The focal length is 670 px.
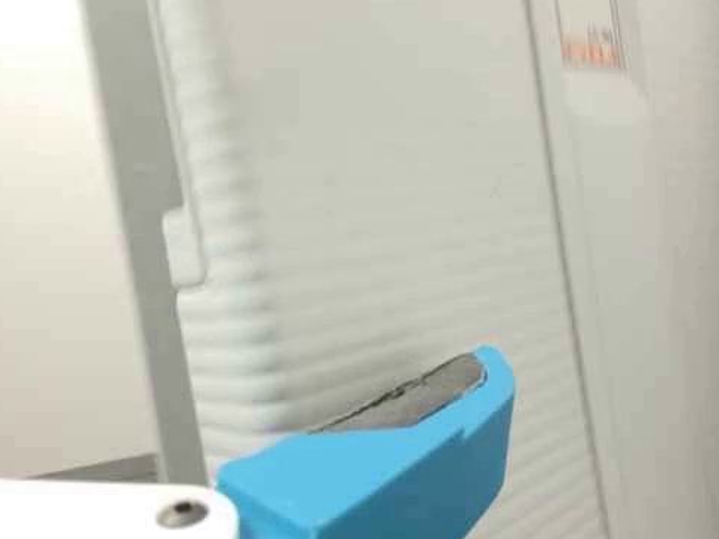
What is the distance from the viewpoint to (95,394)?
798 millimetres

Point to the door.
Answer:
[363, 208]

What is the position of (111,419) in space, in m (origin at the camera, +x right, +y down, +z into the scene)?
(-0.290, 0.177, 0.802)

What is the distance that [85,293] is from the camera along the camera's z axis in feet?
2.60

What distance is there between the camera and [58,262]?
0.79 metres

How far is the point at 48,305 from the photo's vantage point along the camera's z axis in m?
0.79

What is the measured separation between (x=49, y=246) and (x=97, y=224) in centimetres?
5.8

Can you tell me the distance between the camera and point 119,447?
0.80 m

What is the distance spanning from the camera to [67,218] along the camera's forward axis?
0.78 metres

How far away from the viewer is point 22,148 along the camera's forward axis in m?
0.78

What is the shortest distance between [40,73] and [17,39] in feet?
0.14

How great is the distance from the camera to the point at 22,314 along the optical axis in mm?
789

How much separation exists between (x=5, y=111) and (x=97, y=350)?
285 millimetres

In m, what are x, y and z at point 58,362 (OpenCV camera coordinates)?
(-0.347, 0.107, 0.793)
